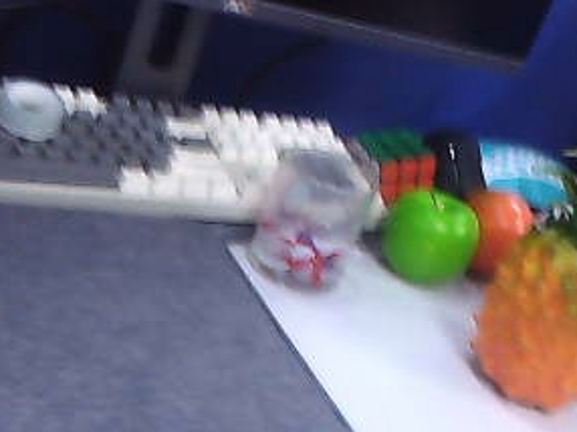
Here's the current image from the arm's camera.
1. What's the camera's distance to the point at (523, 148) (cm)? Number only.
97
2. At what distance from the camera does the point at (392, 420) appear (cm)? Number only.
57
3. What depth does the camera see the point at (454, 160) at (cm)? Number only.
84
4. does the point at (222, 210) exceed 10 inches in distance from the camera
Yes
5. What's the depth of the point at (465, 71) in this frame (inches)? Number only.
38
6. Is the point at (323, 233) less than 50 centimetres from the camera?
No
